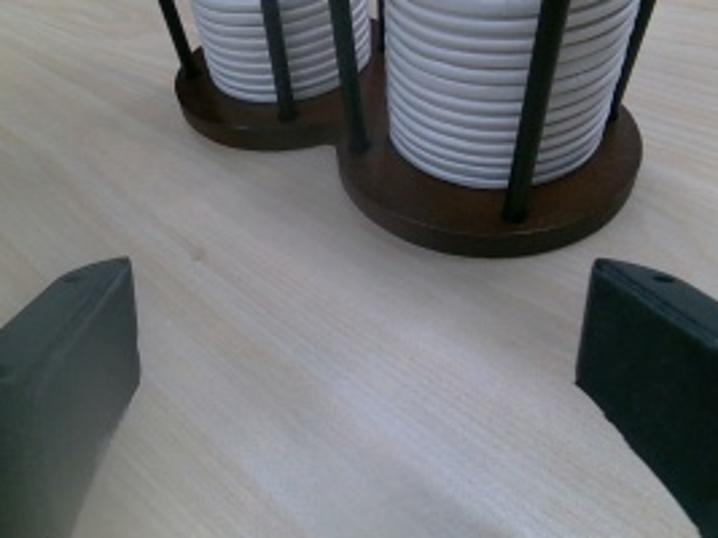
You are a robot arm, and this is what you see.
Operator: So which is further, pixel (157,71) or pixel (471,103)? Answer in a sentence.
Robot: Of pixel (157,71) and pixel (471,103), the one with the larger depth is pixel (157,71).
Operator: Who's closer to the camera, pixel (523,84) or pixel (38,63)? Answer in a sentence.
Robot: Of pixel (523,84) and pixel (38,63), nearest the camera position is pixel (523,84).
Operator: How far is pixel (38,63) located from pixel (157,71)? Answer in a sentence.
Robot: Measured point to point, pixel (38,63) and pixel (157,71) are 8.0cm apart.
Operator: Is pixel (574,273) or is pixel (259,455) the farther one from the camera? Answer in a sentence.
Robot: Between pixel (574,273) and pixel (259,455), the greater distance from the camera belongs to pixel (574,273).
